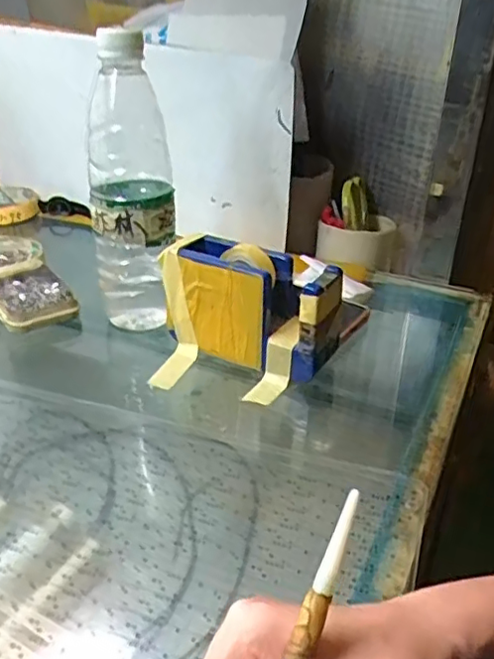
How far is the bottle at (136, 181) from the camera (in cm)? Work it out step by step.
Endpoints: (120, 28), (141, 332)
Actual size ≈ 24.0 cm
Size in the image = √((141 - 120)² + (332 - 28)²) = 305 px
Focal length ≈ 610 px
Depth = focal length · actual size / size in the image = 610 · 24.0 / 305 = 48.0 cm
